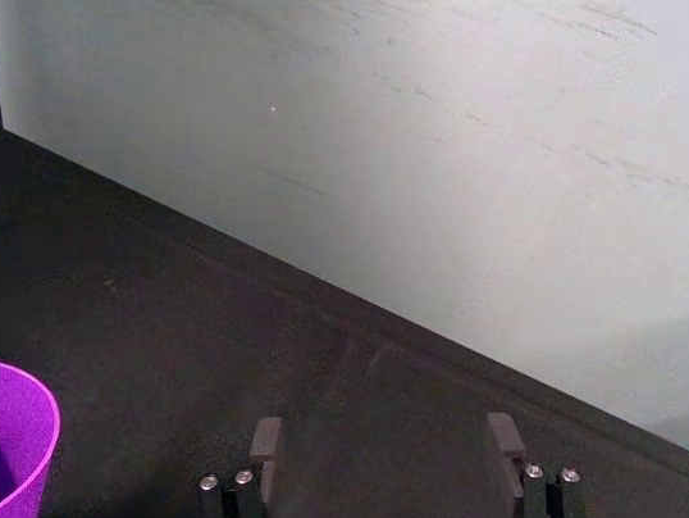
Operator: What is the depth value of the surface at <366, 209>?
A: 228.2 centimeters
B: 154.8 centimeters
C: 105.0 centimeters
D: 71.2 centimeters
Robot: D
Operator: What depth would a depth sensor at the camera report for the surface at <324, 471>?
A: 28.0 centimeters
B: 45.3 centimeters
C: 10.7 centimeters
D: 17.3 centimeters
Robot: A
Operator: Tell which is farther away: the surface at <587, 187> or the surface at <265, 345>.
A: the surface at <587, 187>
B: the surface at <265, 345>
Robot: A
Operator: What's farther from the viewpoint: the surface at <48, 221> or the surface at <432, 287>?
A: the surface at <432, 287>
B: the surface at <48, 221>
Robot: A
